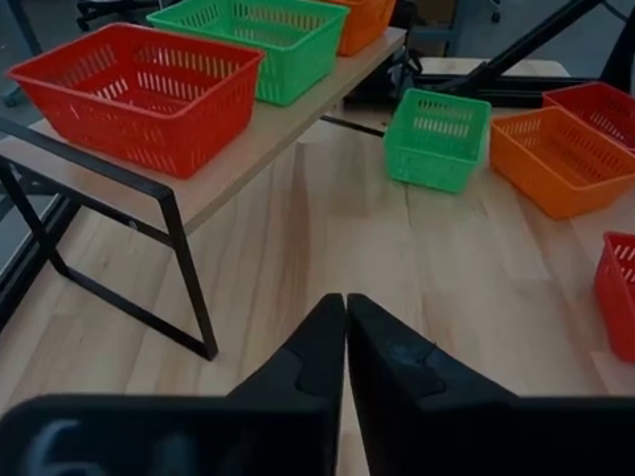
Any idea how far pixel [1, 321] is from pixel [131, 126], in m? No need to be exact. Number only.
0.25
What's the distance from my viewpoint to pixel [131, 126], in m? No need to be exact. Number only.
0.28
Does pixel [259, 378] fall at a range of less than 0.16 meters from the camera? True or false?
True
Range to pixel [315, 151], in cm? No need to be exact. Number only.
59
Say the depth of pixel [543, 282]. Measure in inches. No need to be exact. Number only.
17
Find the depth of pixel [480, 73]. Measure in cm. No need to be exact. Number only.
66
